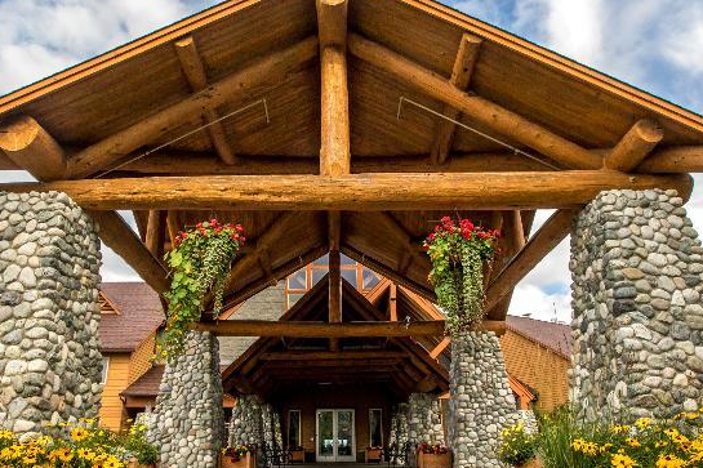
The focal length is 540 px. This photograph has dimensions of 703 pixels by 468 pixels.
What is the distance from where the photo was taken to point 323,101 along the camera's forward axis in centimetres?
625

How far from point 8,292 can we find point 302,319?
8.46m

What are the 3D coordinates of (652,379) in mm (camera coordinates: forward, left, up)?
(4984, -2765, -1351)

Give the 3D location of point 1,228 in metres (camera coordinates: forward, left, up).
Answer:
(5.52, 3.64, 0.05)

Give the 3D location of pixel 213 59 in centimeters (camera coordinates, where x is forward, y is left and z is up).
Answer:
(631, 160, 199)

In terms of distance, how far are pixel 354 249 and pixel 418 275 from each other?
5.26 feet

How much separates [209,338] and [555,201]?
325 inches

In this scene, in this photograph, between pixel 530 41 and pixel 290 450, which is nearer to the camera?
pixel 530 41

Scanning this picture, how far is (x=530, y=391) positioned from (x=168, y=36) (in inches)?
638

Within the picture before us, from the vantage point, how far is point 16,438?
14.8 ft

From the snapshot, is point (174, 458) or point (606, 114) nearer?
point (606, 114)

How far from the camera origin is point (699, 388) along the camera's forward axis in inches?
198

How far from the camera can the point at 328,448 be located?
18815 mm

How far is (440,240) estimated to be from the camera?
21.9ft

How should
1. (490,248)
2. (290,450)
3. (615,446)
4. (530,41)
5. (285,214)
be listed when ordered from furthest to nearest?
(290,450), (285,214), (490,248), (530,41), (615,446)

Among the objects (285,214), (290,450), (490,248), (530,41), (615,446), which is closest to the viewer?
(615,446)

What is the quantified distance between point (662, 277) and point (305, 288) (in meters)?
15.2

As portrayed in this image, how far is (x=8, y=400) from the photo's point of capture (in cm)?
478

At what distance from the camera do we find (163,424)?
11.4 metres

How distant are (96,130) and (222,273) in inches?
85.5

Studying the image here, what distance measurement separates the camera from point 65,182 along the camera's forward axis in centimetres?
580

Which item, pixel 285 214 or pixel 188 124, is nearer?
pixel 188 124

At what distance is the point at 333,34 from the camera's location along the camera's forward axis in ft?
21.2
